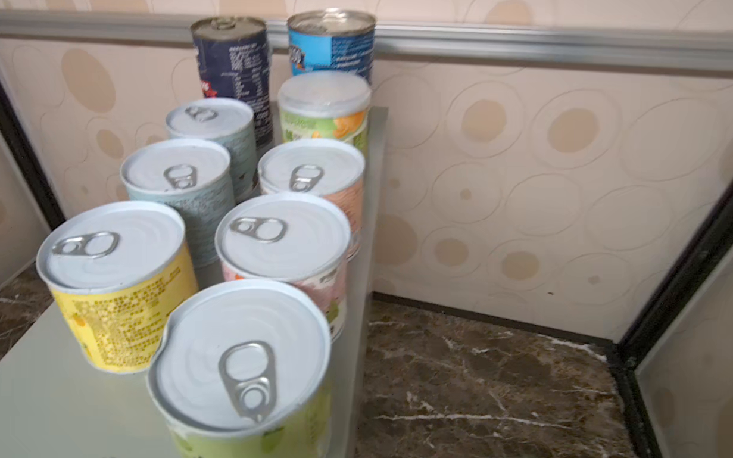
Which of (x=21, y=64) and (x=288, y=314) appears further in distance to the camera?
(x=21, y=64)

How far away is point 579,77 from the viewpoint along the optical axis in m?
0.543

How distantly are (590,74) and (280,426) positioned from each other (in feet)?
1.826

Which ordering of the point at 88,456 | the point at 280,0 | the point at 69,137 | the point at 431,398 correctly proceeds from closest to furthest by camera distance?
the point at 88,456 < the point at 280,0 < the point at 431,398 < the point at 69,137

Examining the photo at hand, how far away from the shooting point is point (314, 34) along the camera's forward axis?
1.184 feet

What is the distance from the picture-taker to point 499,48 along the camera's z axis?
0.518 m

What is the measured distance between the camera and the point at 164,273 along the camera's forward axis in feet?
0.626

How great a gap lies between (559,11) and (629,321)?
0.491 m

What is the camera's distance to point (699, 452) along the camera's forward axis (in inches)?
22.46

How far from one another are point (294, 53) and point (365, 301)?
23.7 cm

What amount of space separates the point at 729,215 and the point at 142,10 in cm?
84.8

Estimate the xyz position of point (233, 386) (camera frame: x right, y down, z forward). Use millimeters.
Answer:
(-50, 55, 141)

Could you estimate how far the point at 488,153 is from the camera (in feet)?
2.022

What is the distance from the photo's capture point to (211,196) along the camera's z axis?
0.840ft

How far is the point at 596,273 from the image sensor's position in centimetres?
68.8

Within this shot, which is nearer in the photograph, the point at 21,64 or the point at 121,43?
the point at 121,43

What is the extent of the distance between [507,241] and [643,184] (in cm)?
18.6

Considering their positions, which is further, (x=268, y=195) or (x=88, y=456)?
(x=268, y=195)

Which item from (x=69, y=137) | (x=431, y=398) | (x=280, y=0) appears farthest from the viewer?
(x=69, y=137)

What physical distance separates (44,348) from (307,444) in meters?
0.179

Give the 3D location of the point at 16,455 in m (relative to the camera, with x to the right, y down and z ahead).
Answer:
(-0.169, 0.102, 0.166)

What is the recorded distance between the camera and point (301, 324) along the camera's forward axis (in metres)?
0.168

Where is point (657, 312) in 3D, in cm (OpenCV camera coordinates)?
(44.4, 12.4, 67.3)
